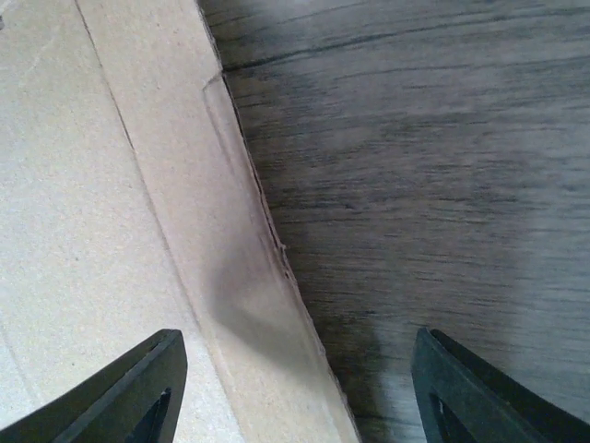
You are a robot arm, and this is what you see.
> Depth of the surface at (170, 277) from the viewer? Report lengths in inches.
Somewhere near 4.6 in.
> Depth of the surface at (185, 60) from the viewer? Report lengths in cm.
That's 10.2 cm.
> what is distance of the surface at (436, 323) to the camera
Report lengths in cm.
I'd say 9.5 cm.
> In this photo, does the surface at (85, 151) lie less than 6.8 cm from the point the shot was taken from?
no
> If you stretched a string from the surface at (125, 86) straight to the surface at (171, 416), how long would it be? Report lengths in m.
Straight line: 0.094 m.
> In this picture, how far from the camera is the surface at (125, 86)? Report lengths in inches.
Around 4.3 in.
